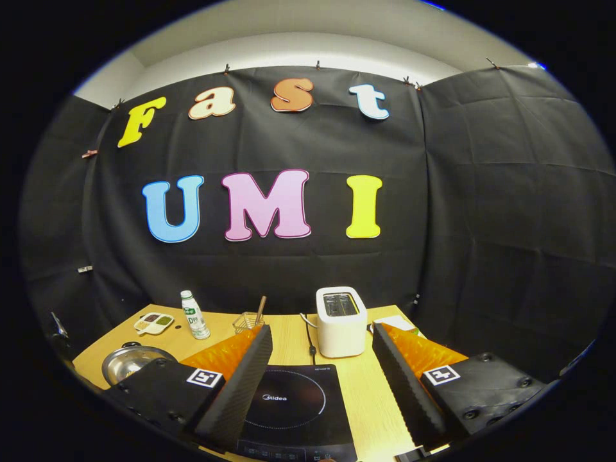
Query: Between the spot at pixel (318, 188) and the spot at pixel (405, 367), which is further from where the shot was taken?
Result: The spot at pixel (318, 188).
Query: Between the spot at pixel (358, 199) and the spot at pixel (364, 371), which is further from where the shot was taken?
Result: The spot at pixel (358, 199).
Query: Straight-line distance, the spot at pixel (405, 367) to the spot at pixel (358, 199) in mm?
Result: 875 millimeters.
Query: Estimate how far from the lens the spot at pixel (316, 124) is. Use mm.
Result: 862 millimeters.
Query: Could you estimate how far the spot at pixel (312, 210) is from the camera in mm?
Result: 887 millimeters.
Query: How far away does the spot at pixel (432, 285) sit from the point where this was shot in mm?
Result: 887 millimeters.
